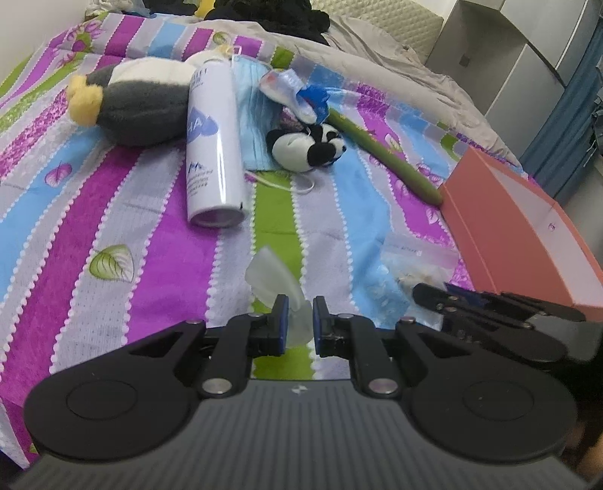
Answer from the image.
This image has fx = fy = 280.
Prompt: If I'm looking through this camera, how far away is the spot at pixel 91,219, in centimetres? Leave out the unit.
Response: 23.2

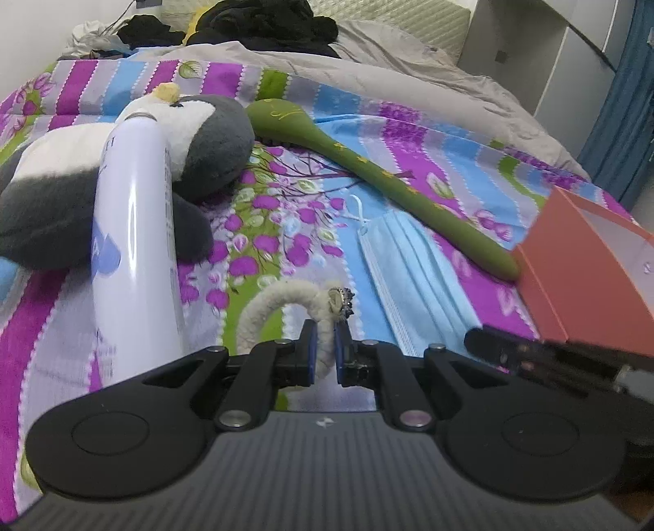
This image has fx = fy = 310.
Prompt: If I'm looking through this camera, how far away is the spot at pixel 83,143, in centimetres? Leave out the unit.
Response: 18.9

